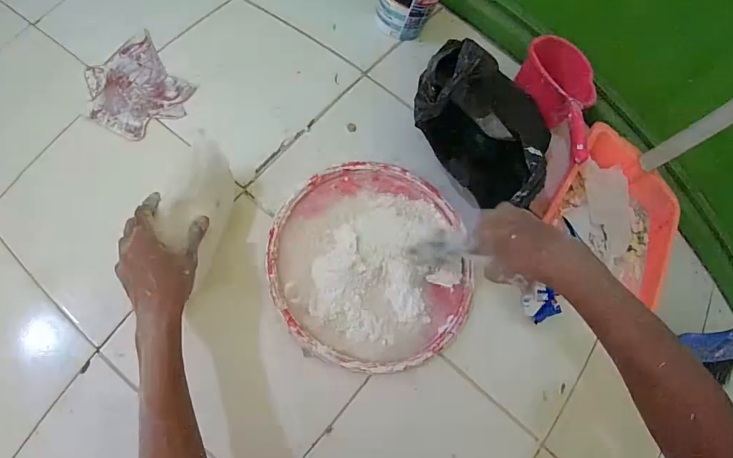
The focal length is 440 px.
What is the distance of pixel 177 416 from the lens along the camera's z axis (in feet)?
1.12

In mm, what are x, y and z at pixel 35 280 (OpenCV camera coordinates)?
(-453, 60, 476)

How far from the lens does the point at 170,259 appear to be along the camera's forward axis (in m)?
0.41

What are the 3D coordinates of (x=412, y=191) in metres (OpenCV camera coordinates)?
(0.068, -0.056, 0.648)

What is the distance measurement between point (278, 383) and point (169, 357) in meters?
0.19

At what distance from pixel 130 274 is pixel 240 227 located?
0.632ft

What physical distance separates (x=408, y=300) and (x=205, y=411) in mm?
307

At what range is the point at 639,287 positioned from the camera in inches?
28.40

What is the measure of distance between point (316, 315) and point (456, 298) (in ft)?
0.65

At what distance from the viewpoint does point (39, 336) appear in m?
0.45

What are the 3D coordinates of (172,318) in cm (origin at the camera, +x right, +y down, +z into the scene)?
(-18.5, 8.4, 38.4)

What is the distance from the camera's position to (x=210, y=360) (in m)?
0.51

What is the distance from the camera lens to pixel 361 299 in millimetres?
570

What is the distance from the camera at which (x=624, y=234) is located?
2.388 ft

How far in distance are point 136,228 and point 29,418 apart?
0.31 m

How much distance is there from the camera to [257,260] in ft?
1.86

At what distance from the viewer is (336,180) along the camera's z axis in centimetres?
62.1
